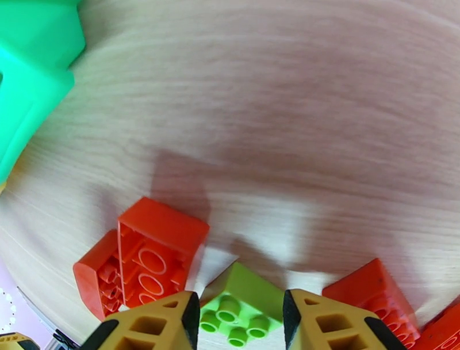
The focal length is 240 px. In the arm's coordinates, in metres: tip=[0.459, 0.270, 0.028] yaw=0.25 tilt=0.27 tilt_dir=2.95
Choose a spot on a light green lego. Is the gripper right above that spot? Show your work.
Light green lego: at (241, 305)
Where the gripper would land: (243, 301)
Error right in the image ≈ 0.000 m
Error up in the image ≈ -0.001 m
Image right, in the arm's axes = (cos(yaw), sin(yaw)) = (cos(0.25), sin(0.25)) = (0.969, 0.247)
Image up, in the arm's axes = (-sin(yaw), cos(yaw)) = (-0.247, 0.969)
Move = error right × image right + error up × image up = 0.000 × (0.969, 0.247) + (-0.001) × (-0.247, 0.969) = (0.000, -0.001) m
New position = tip + move = (0.459, 0.270) + (0.000, -0.001) = (0.459, 0.269) m
Distance to move = √(0.000² + (-0.001)²) = 0.001 m
Lined up (within 0.02 m)? 0.001 < 0.02, so yes
